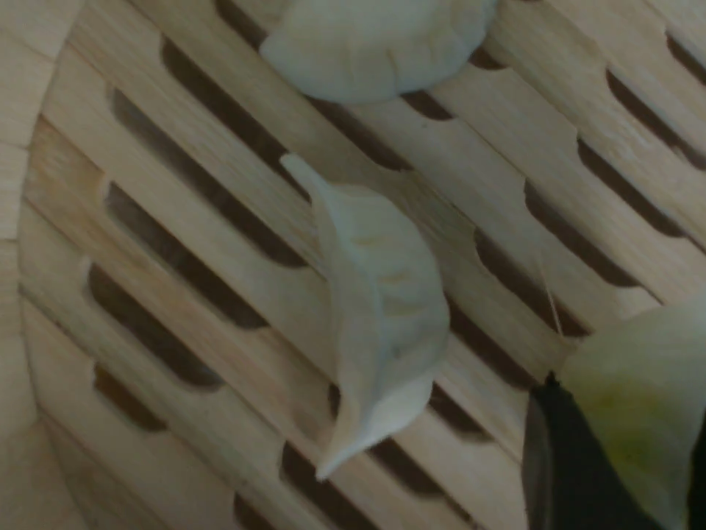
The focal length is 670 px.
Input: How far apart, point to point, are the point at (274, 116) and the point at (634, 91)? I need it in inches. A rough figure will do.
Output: Approximately 3 in
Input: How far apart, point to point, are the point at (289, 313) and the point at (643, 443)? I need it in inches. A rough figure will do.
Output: Approximately 3 in
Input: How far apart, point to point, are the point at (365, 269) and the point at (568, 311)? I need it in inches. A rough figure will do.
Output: Approximately 2 in
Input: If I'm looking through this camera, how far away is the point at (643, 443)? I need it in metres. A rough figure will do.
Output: Approximately 0.10 m
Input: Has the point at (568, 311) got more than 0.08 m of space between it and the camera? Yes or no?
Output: Yes
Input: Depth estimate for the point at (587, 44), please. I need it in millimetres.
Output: Approximately 139 mm
